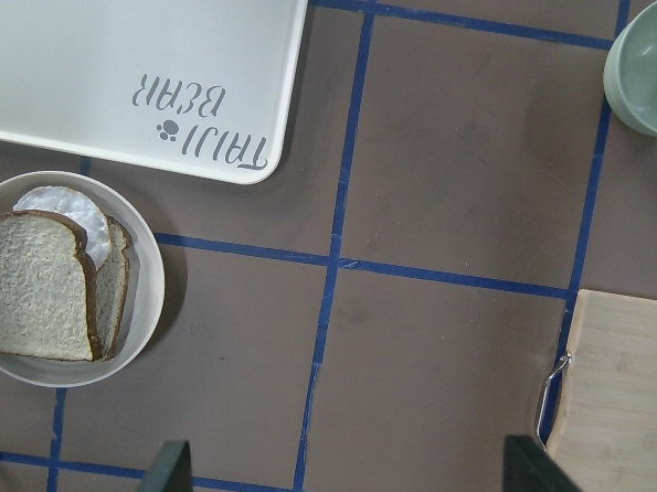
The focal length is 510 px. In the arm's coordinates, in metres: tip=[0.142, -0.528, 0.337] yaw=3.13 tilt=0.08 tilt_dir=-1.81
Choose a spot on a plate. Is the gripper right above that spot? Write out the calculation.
Plate: pixel (145, 292)
Going straight down, the gripper lands at: (313, 313)
Gap right in the image ≈ -0.160 m
Gap up in the image ≈ 0.024 m
Image right, in the arm's axes = (cos(yaw), sin(yaw)) = (cos(3.13), sin(3.13)) = (-1.000, 0.012)
Image up, in the arm's axes = (-sin(yaw), cos(yaw)) = (-0.012, -1.000)
Move = gap right × image right + gap up × image up = -0.160 × (-1.000, 0.012) + 0.024 × (-0.012, -1.000) = (0.160, -0.026) m
Target = tip + move = (0.142, -0.528) + (0.160, -0.026) = (0.302, -0.554) m
Distance to move = √(0.160² + (-0.026)²) = 0.162 m
Lined up (within 0.02 m)? 0.162 ≥ 0.02, so no
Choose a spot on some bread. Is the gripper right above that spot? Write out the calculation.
Bread: pixel (36, 270)
Going straight down, the gripper lands at: (313, 313)
Gap right in the image ≈ -0.243 m
Gap up in the image ≈ 0.049 m
Image right, in the arm's axes = (cos(yaw), sin(yaw)) = (cos(3.13), sin(3.13)) = (-1.000, 0.012)
Image up, in the arm's axes = (-sin(yaw), cos(yaw)) = (-0.012, -1.000)
Move = gap right × image right + gap up × image up = -0.243 × (-1.000, 0.012) + 0.049 × (-0.012, -1.000) = (0.242, -0.052) m
Target = tip + move = (0.142, -0.528) + (0.242, -0.052) = (0.384, -0.580) m
Distance to move = √(0.242² + (-0.052)²) = 0.248 m
Lined up (within 0.02 m)? 0.248 ≥ 0.02, so no
